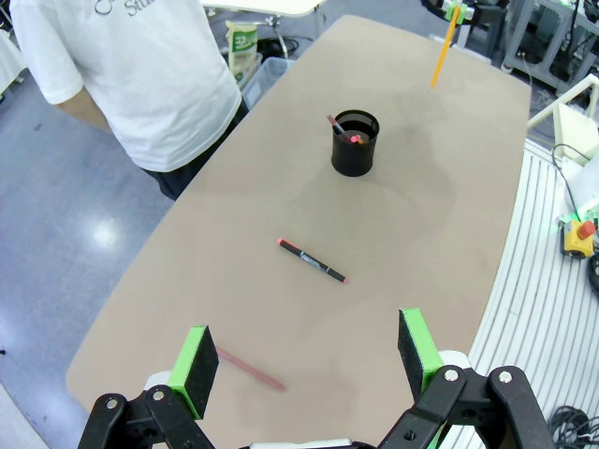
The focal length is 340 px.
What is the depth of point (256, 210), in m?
0.624
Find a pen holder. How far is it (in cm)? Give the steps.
Location: (352, 158)
Edges: (350, 176), (359, 110)
Size in pixels = √((359 - 350)² + (176 - 110)²) = 67 px
True size ≈ 12.6 cm
Depth = focal length · true size / size in pixels = 340 · 12.6 / 67 = 63.9 cm
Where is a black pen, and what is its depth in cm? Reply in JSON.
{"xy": [292, 248], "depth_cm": 57.9}
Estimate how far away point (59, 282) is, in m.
1.583
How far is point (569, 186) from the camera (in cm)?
73.2
